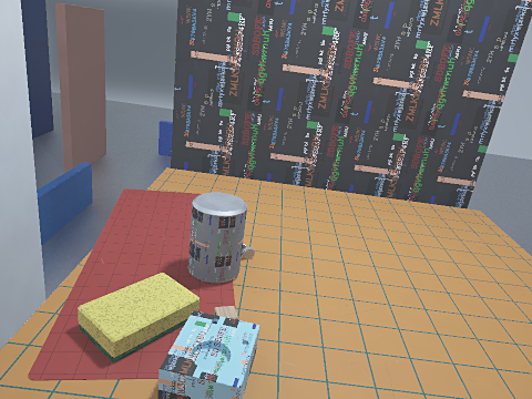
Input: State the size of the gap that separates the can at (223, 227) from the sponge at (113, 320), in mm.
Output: 47
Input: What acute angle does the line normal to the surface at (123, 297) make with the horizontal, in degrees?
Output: 90
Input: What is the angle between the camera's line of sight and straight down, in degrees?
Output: 68
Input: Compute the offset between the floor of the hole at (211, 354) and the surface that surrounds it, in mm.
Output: 8
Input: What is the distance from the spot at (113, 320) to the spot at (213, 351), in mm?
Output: 113
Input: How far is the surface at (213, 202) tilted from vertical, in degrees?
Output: 90
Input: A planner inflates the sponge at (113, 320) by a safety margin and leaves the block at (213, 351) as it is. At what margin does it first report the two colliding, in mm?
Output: 21
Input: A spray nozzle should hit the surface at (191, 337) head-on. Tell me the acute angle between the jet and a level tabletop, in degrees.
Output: 90
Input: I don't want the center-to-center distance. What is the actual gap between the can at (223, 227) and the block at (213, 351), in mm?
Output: 107
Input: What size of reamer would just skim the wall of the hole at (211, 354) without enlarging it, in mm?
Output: 38
